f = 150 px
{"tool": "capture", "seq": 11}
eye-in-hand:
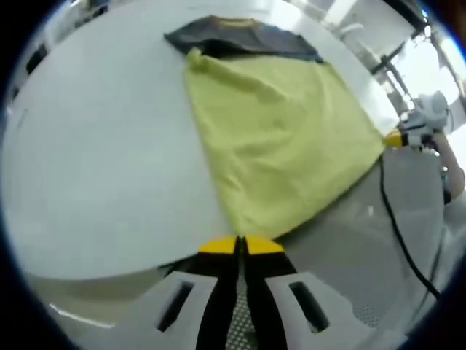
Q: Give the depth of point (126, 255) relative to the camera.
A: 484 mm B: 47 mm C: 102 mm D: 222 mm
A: C
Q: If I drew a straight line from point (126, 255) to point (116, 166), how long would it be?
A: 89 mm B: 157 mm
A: A
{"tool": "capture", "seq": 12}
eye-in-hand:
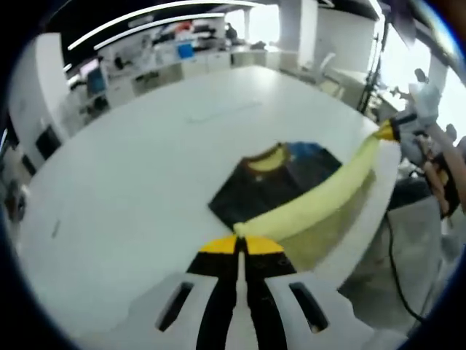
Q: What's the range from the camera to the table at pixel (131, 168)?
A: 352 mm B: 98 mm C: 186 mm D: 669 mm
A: A
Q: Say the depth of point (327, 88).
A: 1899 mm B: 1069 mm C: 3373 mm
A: A
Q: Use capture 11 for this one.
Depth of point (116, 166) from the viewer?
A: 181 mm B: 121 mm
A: B
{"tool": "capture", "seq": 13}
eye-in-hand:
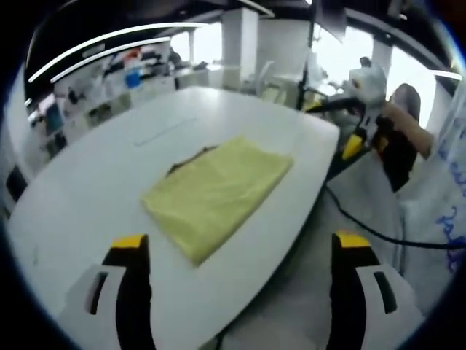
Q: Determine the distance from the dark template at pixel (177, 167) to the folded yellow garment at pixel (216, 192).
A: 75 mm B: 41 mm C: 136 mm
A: C
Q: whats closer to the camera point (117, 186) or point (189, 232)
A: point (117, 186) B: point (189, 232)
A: B
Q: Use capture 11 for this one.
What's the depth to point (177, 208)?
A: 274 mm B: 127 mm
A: B
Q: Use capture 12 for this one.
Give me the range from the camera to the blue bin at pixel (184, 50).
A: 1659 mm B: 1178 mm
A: A
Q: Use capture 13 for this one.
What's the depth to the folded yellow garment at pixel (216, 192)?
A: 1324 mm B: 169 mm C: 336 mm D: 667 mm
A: C
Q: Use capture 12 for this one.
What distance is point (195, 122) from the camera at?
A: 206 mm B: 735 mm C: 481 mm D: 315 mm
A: C
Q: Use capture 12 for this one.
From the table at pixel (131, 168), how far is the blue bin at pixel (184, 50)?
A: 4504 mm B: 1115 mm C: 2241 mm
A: C
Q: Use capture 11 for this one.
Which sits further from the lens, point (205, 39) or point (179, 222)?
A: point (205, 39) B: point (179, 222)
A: A
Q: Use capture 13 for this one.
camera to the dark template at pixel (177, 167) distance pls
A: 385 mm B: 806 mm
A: A
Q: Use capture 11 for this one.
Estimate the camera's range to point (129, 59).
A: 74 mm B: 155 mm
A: B
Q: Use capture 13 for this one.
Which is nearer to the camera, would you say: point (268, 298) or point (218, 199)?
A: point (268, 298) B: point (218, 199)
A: A
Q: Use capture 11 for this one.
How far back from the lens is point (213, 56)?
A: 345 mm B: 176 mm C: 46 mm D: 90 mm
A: B
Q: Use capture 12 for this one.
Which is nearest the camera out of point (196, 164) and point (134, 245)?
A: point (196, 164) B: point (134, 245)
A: B
